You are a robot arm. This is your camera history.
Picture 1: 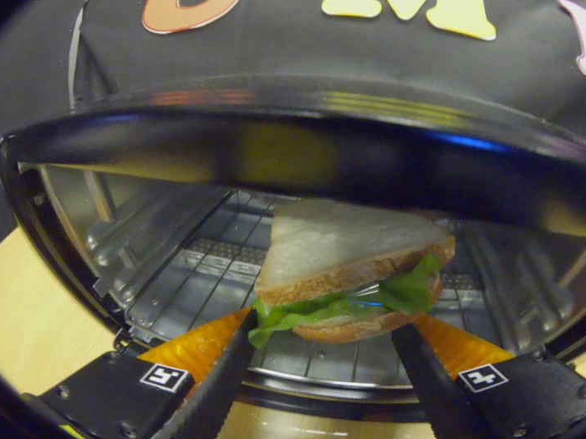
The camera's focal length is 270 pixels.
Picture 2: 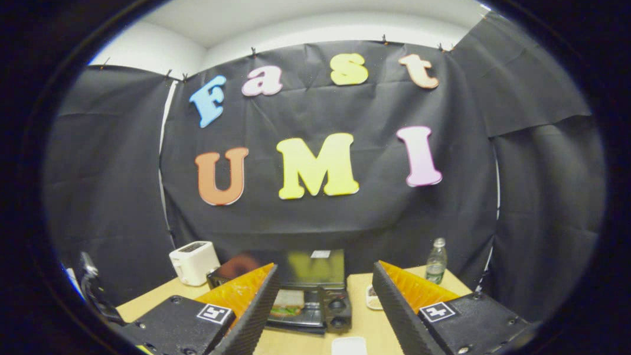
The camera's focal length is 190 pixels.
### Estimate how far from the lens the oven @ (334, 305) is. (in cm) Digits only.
31.0

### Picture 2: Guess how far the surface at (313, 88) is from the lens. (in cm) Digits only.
86.3

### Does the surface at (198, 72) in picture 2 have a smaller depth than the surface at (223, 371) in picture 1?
No.

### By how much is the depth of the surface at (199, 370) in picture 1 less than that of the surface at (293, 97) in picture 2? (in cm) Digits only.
78.2

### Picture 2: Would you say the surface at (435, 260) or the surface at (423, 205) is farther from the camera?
surface at (423, 205)

